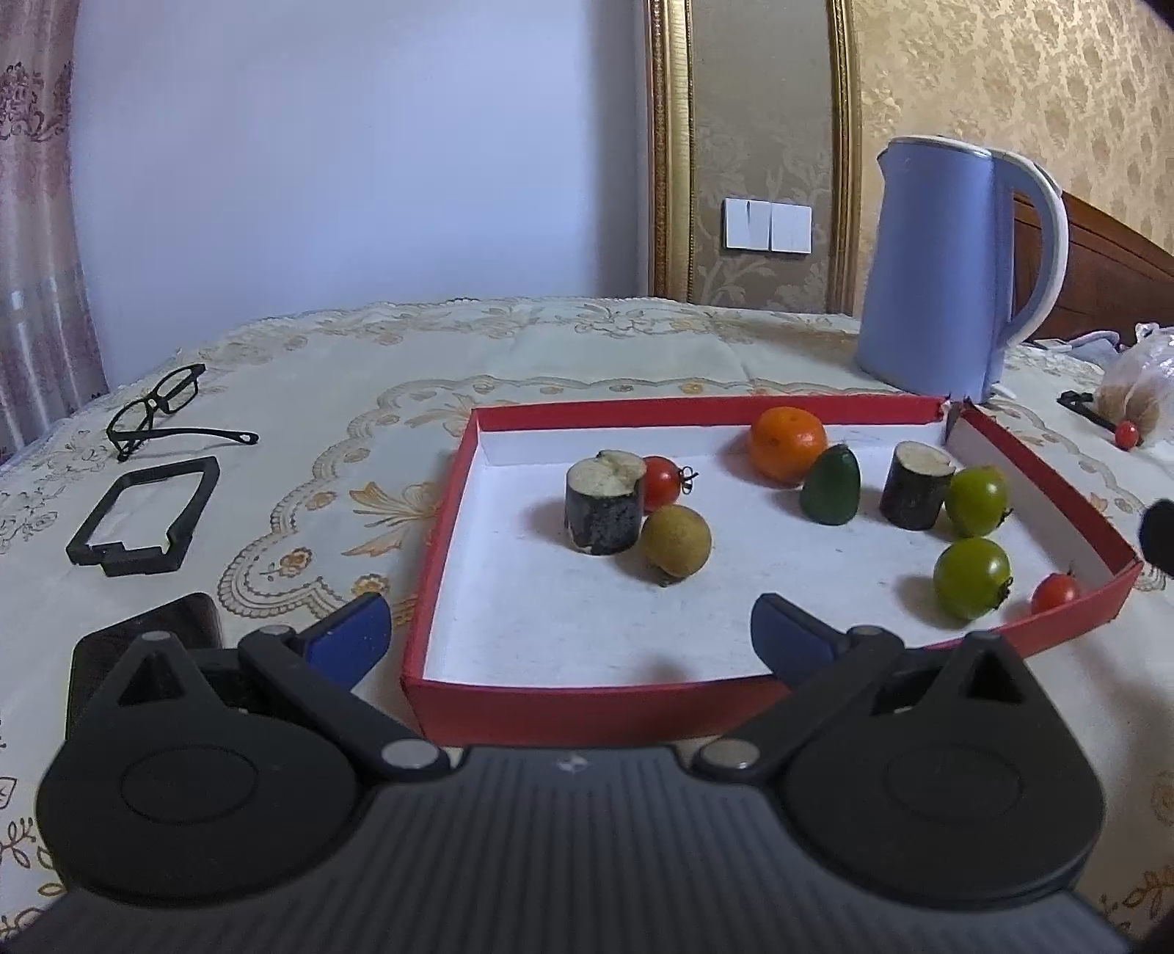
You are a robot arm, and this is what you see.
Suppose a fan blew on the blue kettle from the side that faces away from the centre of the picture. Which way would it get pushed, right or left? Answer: Left.
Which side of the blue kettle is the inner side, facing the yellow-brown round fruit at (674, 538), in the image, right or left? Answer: Left.
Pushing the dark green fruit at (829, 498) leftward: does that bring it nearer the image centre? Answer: Yes.
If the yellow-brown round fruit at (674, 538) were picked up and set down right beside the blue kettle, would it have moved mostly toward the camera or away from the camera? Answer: Away from the camera.
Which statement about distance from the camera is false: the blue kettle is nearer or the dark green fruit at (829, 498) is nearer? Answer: The blue kettle is nearer.
